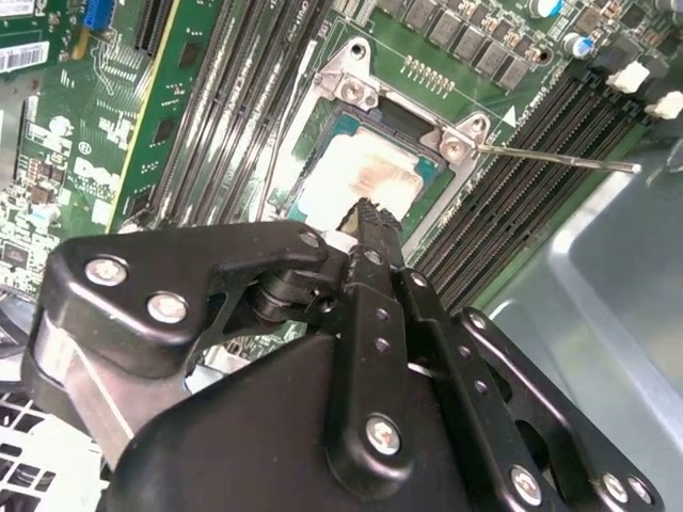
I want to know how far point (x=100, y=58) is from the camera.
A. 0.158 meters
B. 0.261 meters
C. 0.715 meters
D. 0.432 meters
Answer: A
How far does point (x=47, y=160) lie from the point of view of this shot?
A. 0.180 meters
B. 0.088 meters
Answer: A
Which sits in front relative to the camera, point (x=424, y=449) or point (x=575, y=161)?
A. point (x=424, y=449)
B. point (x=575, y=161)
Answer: A
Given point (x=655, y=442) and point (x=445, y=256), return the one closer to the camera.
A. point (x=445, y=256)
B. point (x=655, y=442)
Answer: B
